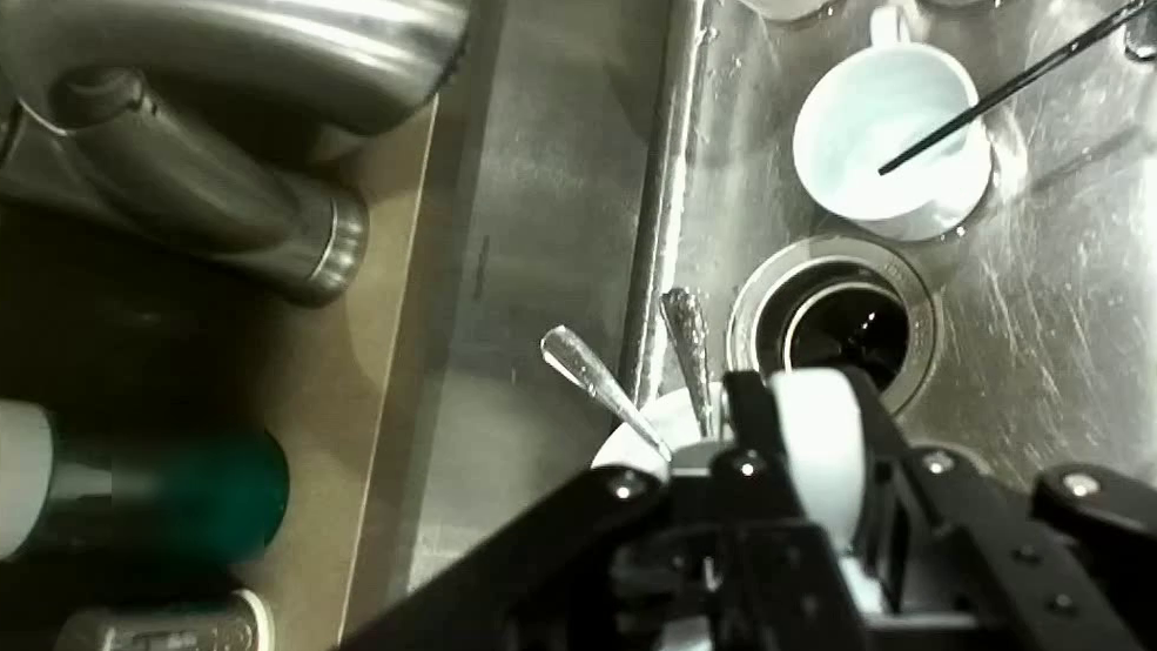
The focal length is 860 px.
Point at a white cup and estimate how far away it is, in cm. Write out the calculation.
Pixel: (882, 99)
Edges: (823, 78), (977, 205)
Apparent size = sqrt((977 - 823)**2 + (205 - 78)**2) = 200 px
Physical size ~ 10.1 cm
Distance from the camera = focal length * physical size / apparent size = 860 * 10.1 / 200 = 43.4 cm
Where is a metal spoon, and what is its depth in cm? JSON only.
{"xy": [570, 355], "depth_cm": 45.2}
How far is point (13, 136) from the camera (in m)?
0.297
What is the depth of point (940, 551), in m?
0.108
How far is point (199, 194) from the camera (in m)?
0.330
